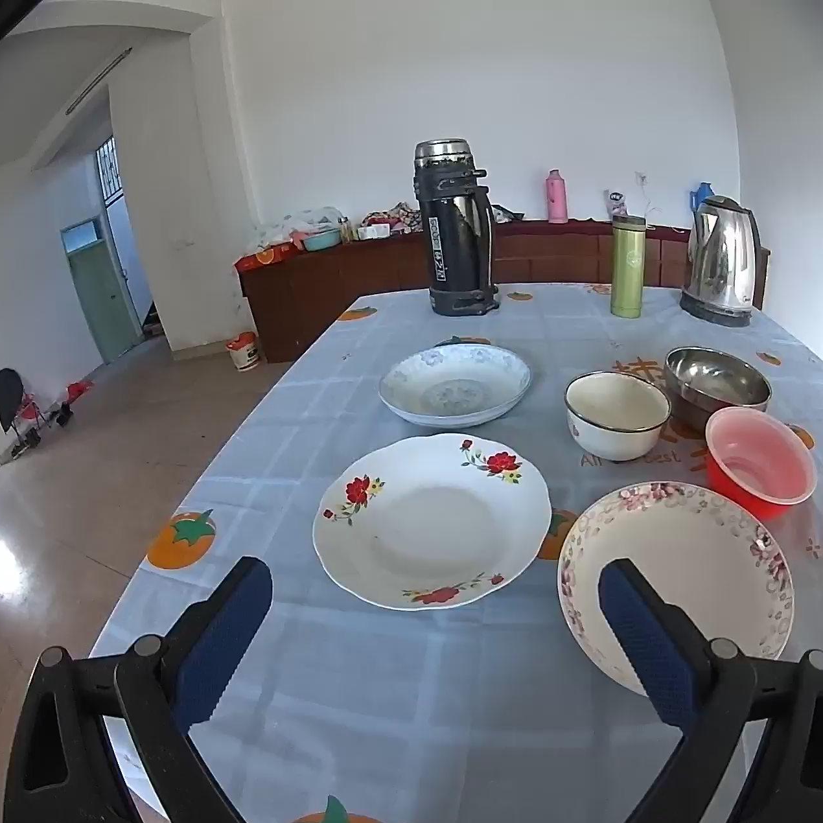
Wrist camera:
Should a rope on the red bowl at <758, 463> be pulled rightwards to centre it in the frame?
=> No.
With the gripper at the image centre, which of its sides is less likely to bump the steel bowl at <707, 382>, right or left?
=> Left.
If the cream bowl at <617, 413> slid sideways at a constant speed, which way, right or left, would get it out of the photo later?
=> Left.
